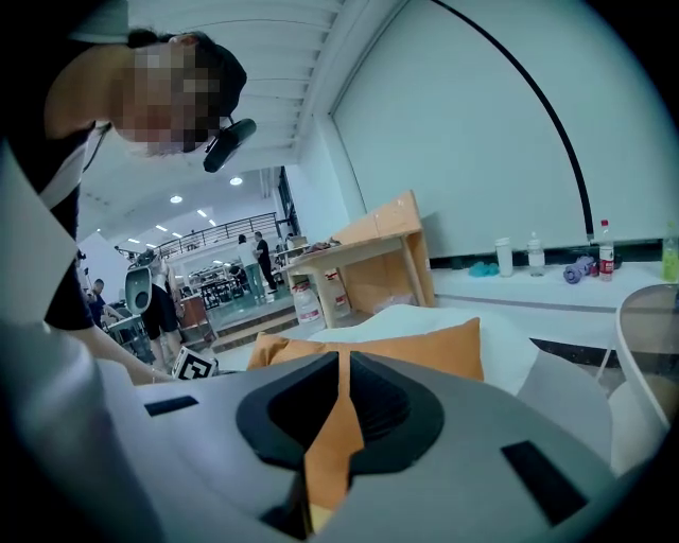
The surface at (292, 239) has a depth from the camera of 280 cm.
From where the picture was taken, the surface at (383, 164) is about 129 cm away.
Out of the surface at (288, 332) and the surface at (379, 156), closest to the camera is the surface at (379, 156).
